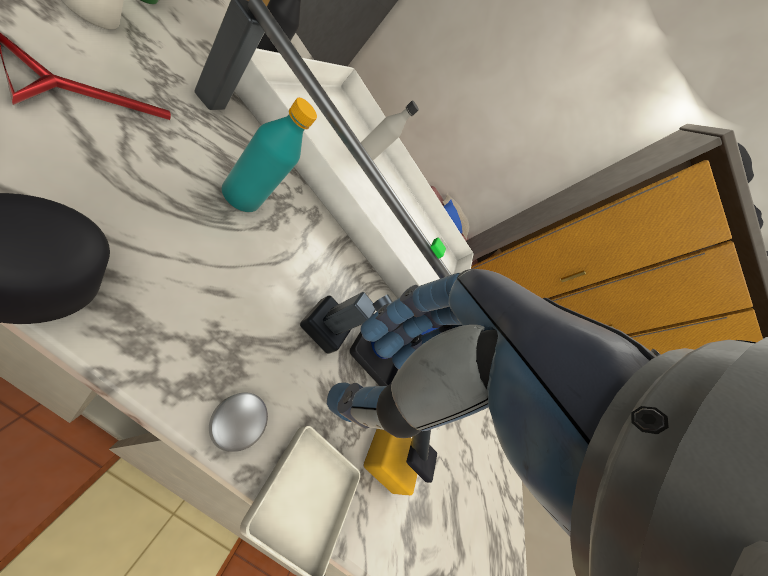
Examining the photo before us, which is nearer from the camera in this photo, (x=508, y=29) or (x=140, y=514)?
(x=140, y=514)

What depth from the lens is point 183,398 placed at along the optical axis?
0.320 metres

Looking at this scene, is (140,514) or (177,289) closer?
(177,289)

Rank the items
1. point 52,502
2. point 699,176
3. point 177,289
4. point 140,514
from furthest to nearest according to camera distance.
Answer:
point 699,176 > point 140,514 > point 52,502 > point 177,289

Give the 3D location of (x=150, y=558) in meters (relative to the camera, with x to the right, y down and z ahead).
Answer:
(-0.685, 0.793, 0.791)

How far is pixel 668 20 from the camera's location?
177.1 cm

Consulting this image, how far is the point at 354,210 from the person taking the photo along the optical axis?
0.624 m

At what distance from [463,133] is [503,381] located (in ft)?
9.575

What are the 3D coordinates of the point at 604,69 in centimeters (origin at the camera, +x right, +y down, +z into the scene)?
(162.3, -160.8, 198.4)

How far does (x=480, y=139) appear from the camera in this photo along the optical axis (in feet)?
8.126

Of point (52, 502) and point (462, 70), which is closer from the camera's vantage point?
point (52, 502)

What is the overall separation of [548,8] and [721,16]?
1018 mm

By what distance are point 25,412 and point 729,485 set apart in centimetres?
126.3

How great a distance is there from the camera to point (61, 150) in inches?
12.68

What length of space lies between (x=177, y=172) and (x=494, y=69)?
8.768ft

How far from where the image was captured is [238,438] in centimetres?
33.3

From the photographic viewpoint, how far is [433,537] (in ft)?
1.696

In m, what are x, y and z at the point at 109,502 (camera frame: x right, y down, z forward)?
(-0.788, 0.616, 0.774)

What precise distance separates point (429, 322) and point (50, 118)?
0.513 meters

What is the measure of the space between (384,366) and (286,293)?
0.262m

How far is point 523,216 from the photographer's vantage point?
2.445m

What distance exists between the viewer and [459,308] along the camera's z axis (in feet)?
0.330

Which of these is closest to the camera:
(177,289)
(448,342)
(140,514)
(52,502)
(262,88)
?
(448,342)
